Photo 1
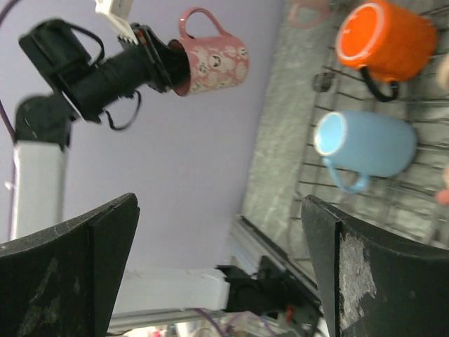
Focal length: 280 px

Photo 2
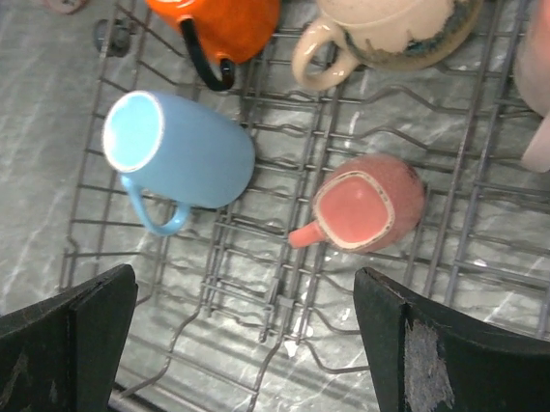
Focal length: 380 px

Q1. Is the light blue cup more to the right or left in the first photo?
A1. right

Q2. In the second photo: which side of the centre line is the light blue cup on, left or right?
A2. left

